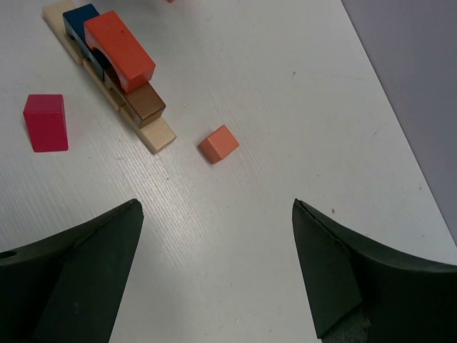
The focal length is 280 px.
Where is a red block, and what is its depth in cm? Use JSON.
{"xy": [43, 111], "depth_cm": 24.8}
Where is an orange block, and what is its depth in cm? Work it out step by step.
Pixel: (108, 35)
Edges: (107, 58), (134, 37)
Span in pixels = √((134 − 107)² + (58 − 37)²) = 34 px
Physical span ≈ 3.0 cm
Depth = focal length × physical span ÷ span in pixels = 280 × 3.0 ÷ 34 = 24.7 cm
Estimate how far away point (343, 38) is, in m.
0.461
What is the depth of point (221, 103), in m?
0.354
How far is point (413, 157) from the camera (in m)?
0.490
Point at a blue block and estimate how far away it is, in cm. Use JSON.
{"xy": [75, 18], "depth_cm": 25.5}
